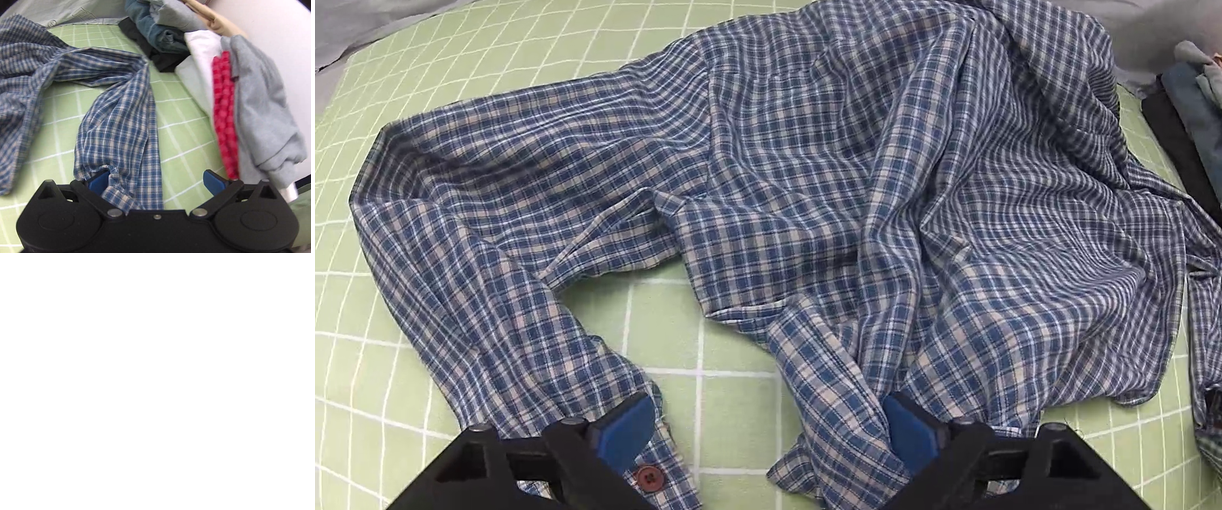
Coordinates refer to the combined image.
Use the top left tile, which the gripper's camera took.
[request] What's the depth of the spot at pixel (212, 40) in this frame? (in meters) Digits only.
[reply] 0.194
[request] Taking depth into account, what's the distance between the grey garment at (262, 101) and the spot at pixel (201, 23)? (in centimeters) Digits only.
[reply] 18.4
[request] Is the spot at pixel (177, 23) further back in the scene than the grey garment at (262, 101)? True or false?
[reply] True
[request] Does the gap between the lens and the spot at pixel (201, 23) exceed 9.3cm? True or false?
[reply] True
